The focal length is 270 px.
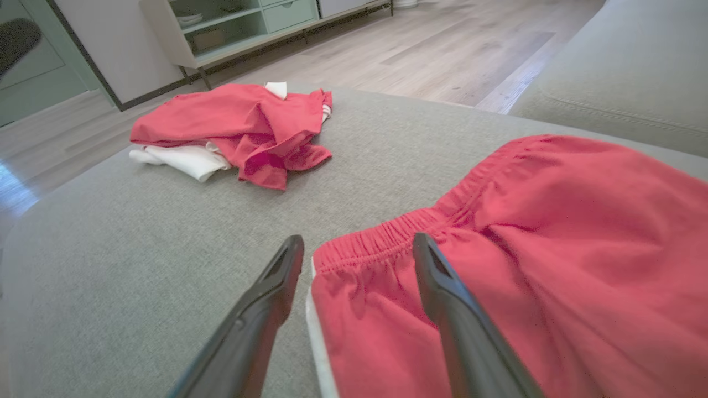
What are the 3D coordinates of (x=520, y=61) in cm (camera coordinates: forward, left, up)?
(134.0, -83.5, 80.7)

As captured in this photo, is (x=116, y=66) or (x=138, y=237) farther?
(x=116, y=66)

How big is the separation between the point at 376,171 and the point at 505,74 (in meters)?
1.381

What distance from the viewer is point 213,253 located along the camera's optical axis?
0.198 m

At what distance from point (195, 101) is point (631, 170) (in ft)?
1.195

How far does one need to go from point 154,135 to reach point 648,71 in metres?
0.642

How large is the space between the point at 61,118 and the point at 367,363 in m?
2.809

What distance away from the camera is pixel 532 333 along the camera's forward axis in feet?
0.391

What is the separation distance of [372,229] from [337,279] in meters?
0.039

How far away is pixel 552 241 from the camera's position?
13.4 cm

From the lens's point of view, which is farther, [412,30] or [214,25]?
[412,30]

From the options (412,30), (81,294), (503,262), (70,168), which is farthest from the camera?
(412,30)

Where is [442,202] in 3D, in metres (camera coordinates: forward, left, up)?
(0.171, -0.055, 0.012)

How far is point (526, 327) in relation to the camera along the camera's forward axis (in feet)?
0.395

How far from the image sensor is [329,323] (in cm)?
12.8

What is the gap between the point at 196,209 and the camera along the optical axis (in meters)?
0.237

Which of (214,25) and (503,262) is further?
(214,25)

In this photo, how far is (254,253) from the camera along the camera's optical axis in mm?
190

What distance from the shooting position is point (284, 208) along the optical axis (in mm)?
215

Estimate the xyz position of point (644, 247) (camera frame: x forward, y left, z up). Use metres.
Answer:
(0.115, -0.128, -0.011)

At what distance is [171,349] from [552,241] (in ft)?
0.714

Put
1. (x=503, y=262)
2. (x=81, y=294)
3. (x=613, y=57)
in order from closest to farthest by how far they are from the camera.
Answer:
1. (x=503, y=262)
2. (x=81, y=294)
3. (x=613, y=57)

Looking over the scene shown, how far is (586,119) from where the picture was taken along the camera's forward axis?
368 mm
